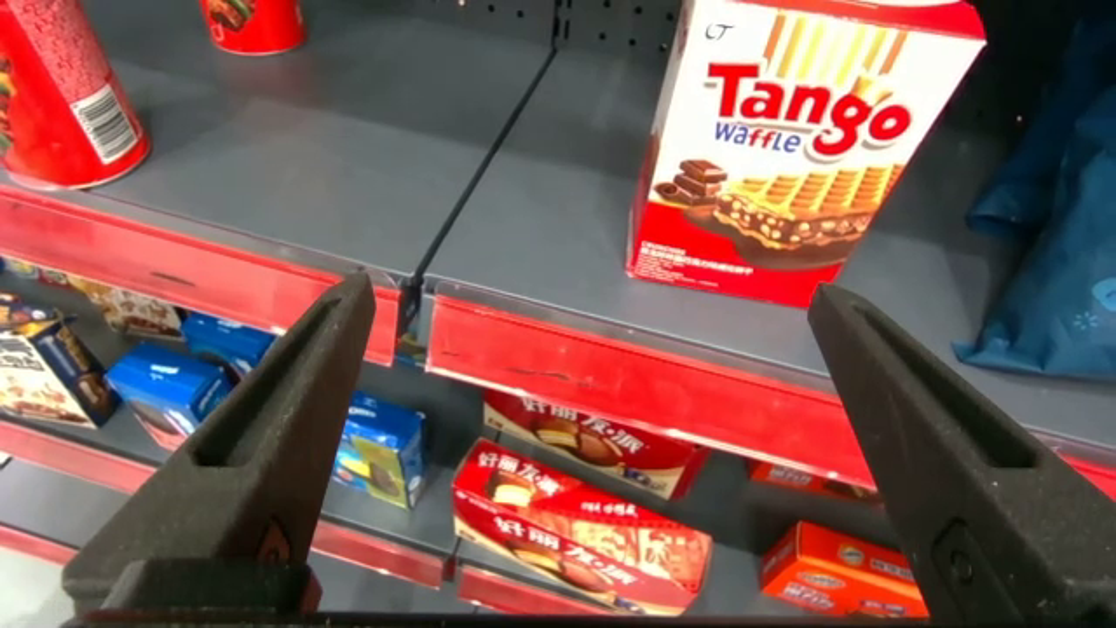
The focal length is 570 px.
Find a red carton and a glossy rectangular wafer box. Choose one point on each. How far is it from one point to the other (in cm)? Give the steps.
Red carton: at (618, 552), depth ≈ 50.4 cm
Glossy rectangular wafer box: at (811, 81), depth ≈ 21.4 cm
Offset in the image plane ≈ 30.2 cm
Depth offset = 50.4 - 21.4 = 29.0 cm
Total distance = sqrt(offset in the image plane^2 + depth offset^2) = sqrt(30.2^2 + 29.0^2) = 41.9 cm
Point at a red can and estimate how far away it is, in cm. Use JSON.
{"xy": [246, 35], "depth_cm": 42.3}
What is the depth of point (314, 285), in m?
0.292
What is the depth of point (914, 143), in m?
0.224
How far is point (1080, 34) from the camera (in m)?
0.337
